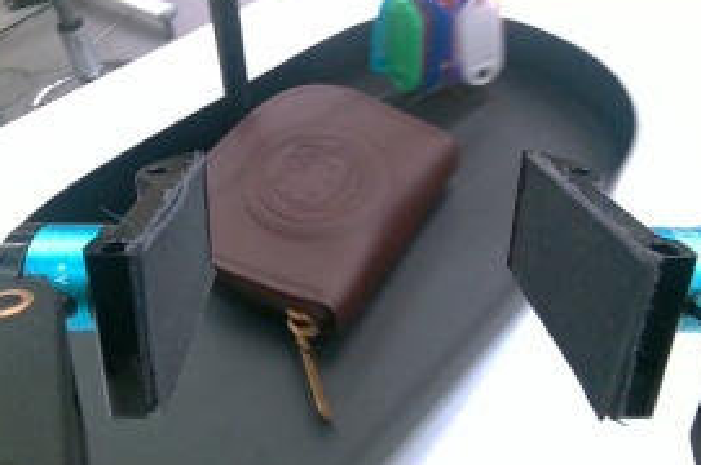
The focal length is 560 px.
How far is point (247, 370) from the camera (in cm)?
19.7
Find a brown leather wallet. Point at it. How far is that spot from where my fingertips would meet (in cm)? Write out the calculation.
Where the fingertips would meet: at (361, 225), depth ~ 11.4 cm
Brown leather wallet: at (334, 195), depth ~ 21.5 cm
Forward = object depth - fingertip depth = 21.5 - 11.4 = 10.1 cm
Right of the fingertips ~ -0.1 cm
Down from the fingertips ~ -0.5 cm
Straight-line distance = sqrt(forward**2 + right**2 + down**2) = sqrt(10.1**2 + (-0.1)**2 + (-0.5)**2) = 10.1 cm
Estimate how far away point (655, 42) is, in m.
0.327
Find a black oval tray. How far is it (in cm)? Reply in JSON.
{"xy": [580, 73], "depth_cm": 27.2}
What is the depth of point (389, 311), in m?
0.210
